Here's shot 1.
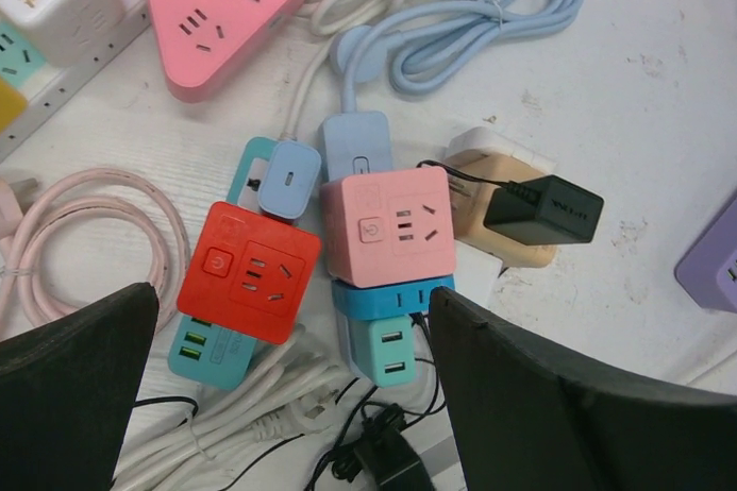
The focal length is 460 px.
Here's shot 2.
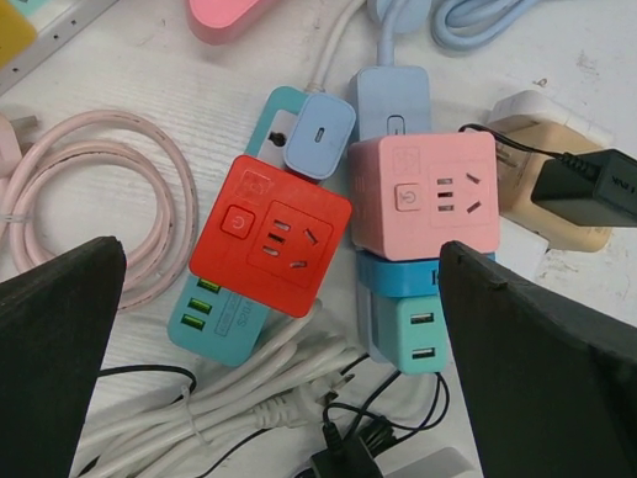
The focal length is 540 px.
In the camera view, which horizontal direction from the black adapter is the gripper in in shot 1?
Left.

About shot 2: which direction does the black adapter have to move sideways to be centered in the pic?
Left.

